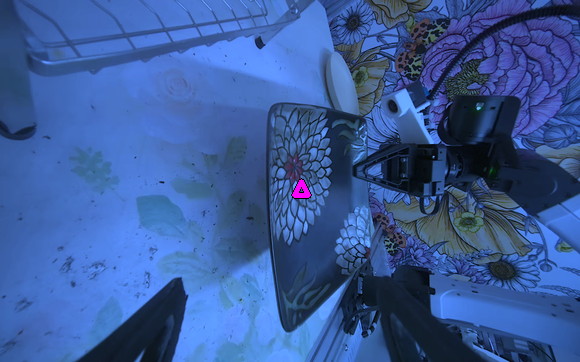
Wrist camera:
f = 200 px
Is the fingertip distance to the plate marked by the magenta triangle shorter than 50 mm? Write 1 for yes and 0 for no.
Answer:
0
